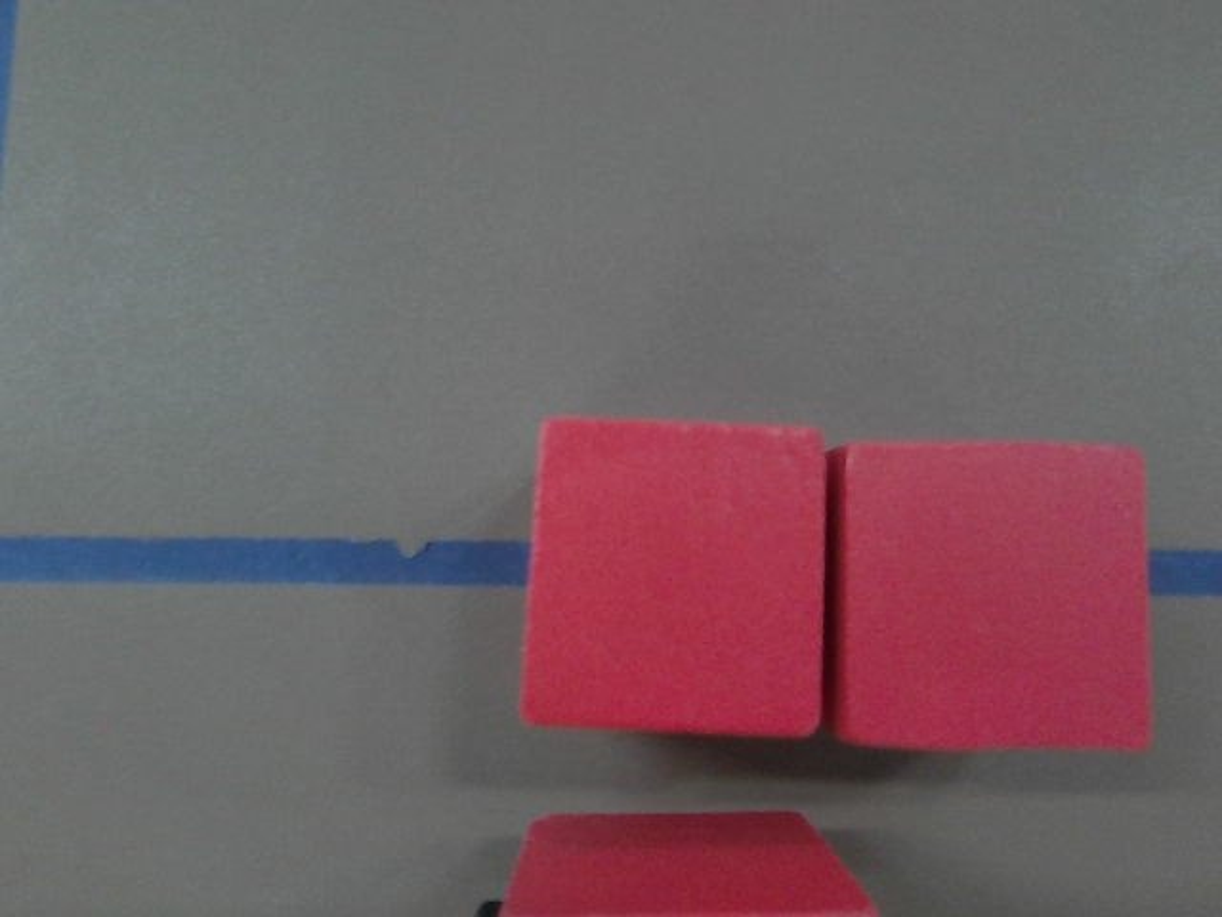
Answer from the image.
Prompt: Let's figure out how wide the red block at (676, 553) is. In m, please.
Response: 0.048 meters

